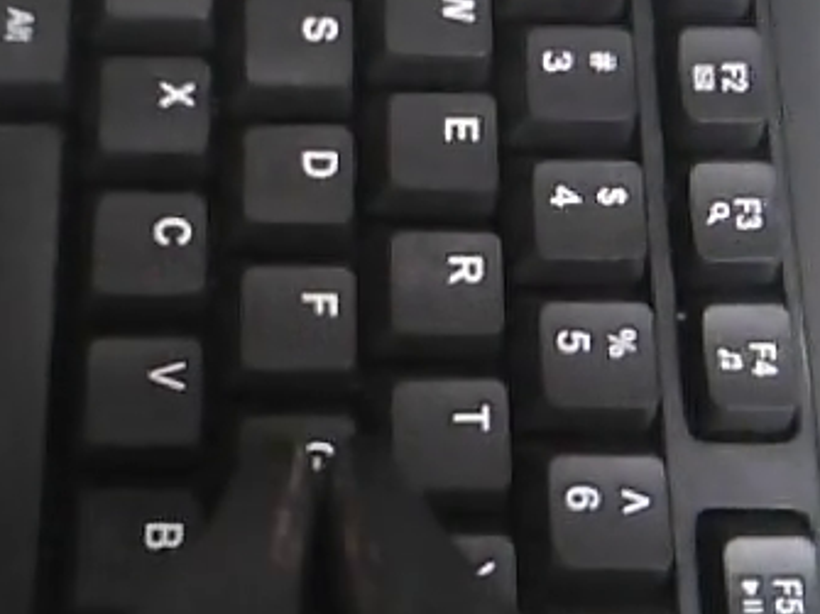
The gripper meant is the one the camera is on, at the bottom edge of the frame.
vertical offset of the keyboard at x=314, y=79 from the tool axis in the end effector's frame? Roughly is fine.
The gripper should go 4 centimetres up.
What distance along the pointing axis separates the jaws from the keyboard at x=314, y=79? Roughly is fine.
6 centimetres or so.
